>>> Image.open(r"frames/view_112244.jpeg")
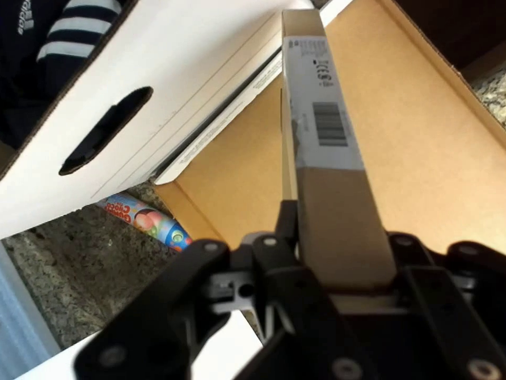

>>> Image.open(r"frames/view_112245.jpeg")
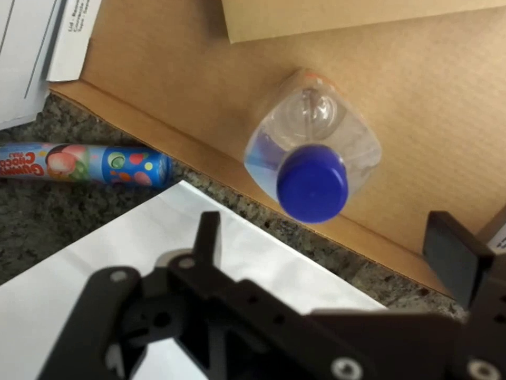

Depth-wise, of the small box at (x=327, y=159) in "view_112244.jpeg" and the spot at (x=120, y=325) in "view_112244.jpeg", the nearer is the spot at (x=120, y=325) in "view_112244.jpeg".
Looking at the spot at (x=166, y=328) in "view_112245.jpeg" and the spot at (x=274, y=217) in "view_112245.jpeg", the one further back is the spot at (x=274, y=217) in "view_112245.jpeg".
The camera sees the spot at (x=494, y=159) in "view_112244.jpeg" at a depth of 34 cm.
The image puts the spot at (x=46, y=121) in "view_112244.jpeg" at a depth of 22 cm.
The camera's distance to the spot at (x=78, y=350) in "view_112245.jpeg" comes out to 8 cm.
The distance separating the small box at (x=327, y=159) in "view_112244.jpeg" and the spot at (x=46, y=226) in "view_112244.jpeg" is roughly 46 cm.
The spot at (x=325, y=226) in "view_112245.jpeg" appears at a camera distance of 33 cm.
